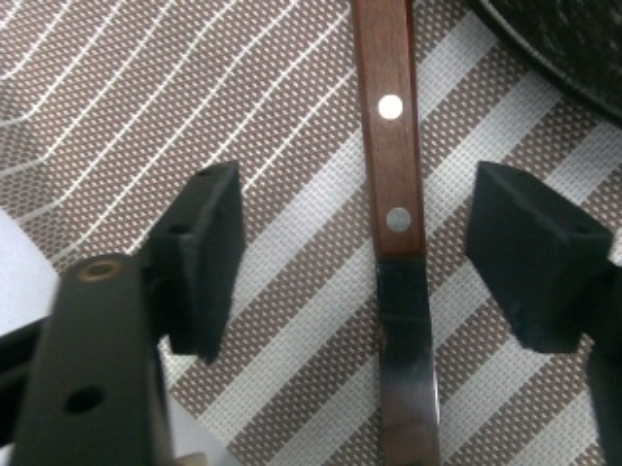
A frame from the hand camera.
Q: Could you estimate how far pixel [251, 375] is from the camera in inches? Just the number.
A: 4.6
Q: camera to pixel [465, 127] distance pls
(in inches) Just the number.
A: 4.3
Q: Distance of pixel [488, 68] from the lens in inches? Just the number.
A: 4.3
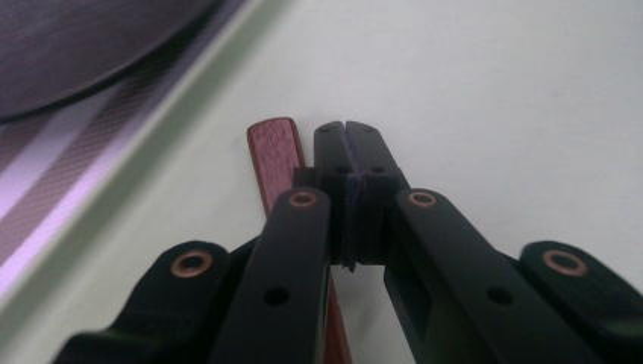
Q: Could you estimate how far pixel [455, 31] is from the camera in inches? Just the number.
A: 4.9
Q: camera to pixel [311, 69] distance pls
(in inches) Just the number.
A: 4.8
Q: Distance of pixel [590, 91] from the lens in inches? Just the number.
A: 4.8
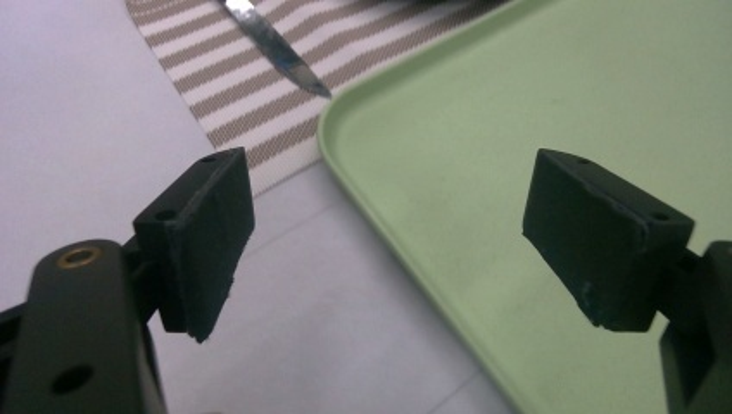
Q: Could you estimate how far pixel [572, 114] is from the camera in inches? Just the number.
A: 7.7
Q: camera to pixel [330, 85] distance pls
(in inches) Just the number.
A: 8.2
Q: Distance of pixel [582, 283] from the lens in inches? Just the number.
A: 3.4
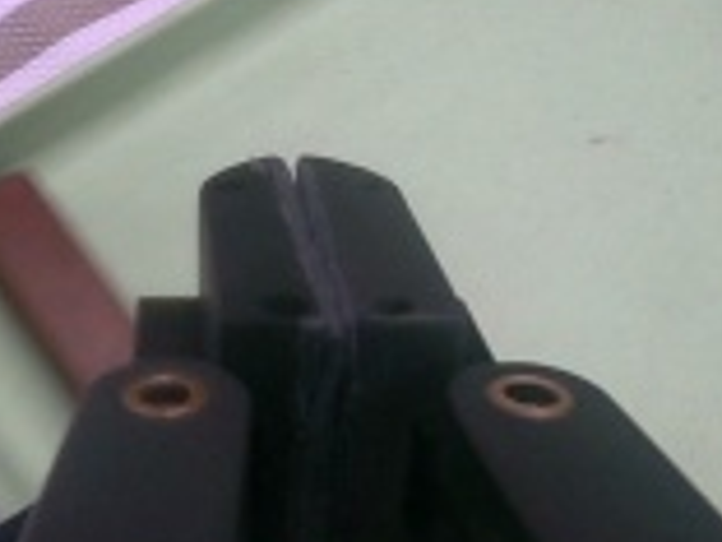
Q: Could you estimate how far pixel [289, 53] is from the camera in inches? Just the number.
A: 7.5
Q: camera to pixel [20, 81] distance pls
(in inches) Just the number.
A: 7.1
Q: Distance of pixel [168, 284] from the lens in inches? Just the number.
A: 6.4
